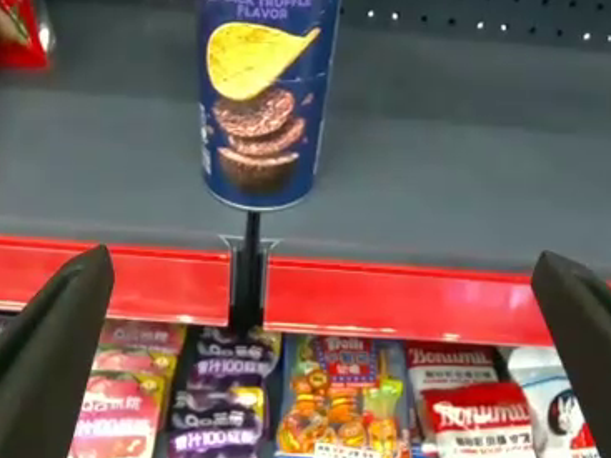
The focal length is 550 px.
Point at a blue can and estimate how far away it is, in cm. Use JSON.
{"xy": [265, 22], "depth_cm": 22.6}
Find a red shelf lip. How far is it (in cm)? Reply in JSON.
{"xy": [332, 297], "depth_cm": 28.4}
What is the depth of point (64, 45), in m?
0.406
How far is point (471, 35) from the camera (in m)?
0.489
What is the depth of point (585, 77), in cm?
45.7
